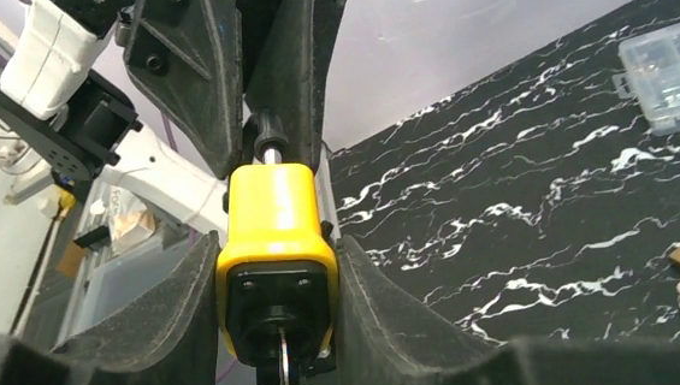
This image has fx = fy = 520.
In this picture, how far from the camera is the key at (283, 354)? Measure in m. About 0.117m.
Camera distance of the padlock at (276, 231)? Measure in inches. About 4.8in.
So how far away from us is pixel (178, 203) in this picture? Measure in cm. About 53.9cm.
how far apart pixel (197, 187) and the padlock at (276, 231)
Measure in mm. About 447mm.
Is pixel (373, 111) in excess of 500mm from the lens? Yes.
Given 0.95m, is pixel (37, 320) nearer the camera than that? No.
